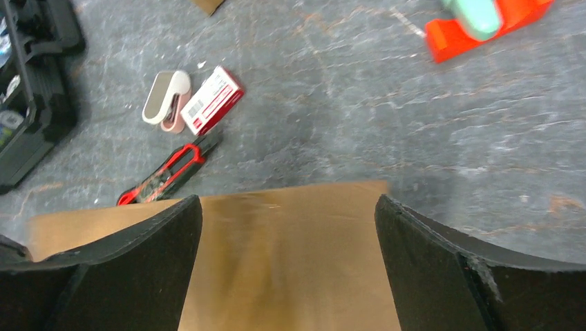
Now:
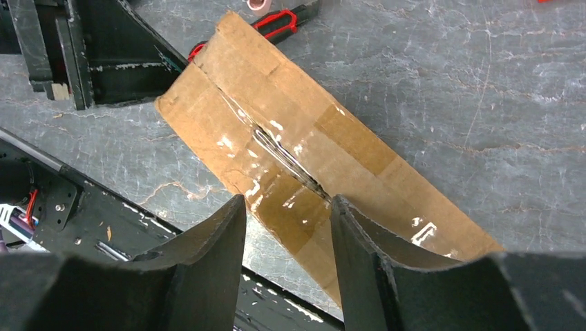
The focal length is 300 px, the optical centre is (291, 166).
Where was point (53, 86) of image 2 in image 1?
out of view
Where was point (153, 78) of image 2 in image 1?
moved
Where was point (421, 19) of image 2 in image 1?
[321, 102]
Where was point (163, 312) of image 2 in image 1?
on the gripper
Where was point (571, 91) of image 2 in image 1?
[499, 157]
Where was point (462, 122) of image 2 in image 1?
hidden
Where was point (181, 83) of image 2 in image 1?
moved
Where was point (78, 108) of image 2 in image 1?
out of view
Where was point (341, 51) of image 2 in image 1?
[251, 149]
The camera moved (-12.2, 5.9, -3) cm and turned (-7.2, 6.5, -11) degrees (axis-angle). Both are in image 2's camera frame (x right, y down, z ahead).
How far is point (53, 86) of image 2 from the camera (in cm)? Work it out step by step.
Same point in image 1: out of view, so can't triangulate
Depth by eye ~ 16.2 cm
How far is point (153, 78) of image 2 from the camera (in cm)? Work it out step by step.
Same point in image 1: it moved, so can't triangulate
Depth by eye ~ 19.5 cm
